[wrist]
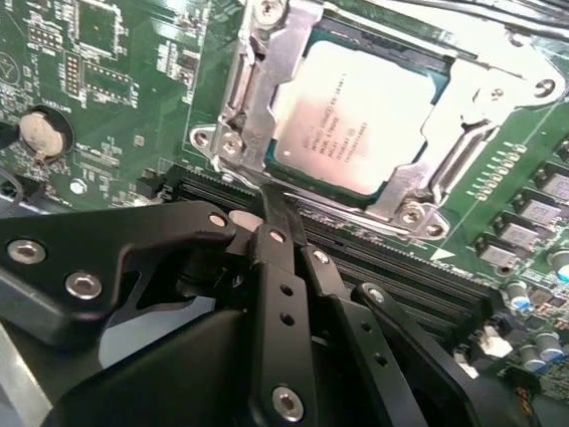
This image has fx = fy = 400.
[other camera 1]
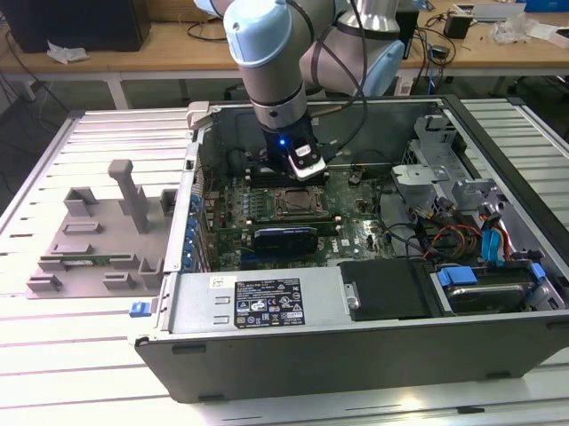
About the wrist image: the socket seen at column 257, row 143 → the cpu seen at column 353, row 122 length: 33 mm
